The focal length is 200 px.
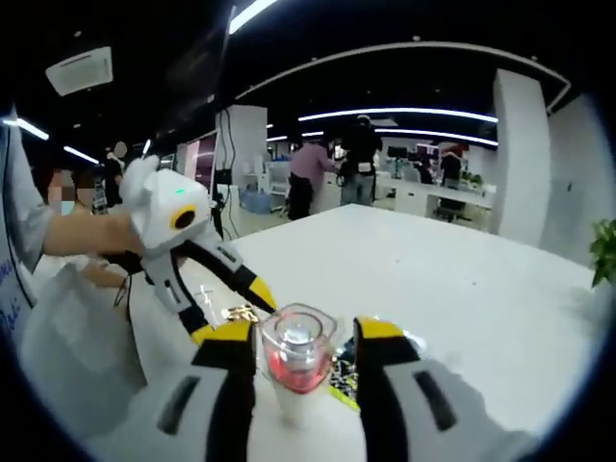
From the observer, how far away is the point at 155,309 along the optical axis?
30.2 centimetres

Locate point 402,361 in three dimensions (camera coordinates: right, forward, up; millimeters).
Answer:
(40, 63, -54)

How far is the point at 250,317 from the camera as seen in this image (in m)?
0.322

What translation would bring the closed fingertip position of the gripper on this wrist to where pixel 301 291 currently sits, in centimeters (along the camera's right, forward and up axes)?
(-2.1, 27.2, -7.0)

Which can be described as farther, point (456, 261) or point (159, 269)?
point (456, 261)

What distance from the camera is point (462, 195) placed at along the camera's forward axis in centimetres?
202.7

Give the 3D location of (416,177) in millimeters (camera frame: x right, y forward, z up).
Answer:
(1945, 3119, 928)

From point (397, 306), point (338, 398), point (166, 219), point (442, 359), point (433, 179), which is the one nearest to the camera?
point (166, 219)

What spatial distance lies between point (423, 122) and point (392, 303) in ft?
17.160

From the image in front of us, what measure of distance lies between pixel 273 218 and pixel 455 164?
3.543 m

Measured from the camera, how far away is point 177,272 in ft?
0.533

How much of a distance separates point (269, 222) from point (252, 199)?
70.1cm

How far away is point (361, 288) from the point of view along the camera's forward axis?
0.403 meters

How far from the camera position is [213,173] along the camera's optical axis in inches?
22.12

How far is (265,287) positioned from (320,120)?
5.226m

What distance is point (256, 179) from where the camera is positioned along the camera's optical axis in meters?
3.793

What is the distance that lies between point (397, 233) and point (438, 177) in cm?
359.3

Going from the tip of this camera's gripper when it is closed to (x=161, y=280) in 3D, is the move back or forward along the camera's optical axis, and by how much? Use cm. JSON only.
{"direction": "forward", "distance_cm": 1.9}

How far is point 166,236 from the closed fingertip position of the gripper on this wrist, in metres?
0.140

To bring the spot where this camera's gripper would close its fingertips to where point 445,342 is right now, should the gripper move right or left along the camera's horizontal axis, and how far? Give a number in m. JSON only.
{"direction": "right", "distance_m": 0.213}

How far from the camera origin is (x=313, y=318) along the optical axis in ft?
0.355

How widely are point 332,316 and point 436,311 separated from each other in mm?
205

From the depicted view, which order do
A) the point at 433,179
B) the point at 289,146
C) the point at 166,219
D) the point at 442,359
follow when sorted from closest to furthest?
the point at 166,219
the point at 442,359
the point at 433,179
the point at 289,146

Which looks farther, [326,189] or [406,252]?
[326,189]

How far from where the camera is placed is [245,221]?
3.198m

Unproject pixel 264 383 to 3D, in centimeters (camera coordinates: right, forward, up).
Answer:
(-5.4, 19.9, -19.6)

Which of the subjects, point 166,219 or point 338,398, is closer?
point 166,219
